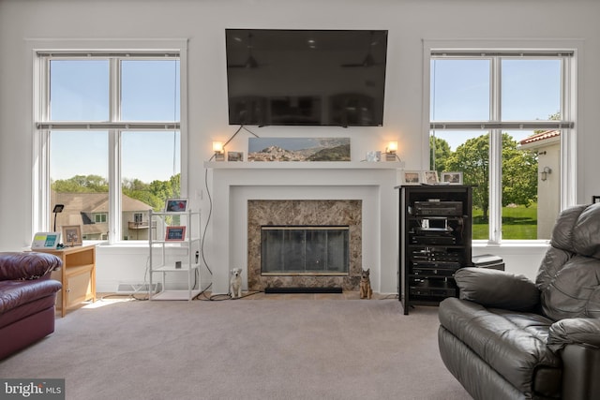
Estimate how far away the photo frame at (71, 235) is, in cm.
362.3
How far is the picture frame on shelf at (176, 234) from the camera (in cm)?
383.6
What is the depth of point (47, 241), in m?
3.422
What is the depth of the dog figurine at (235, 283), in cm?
381.2
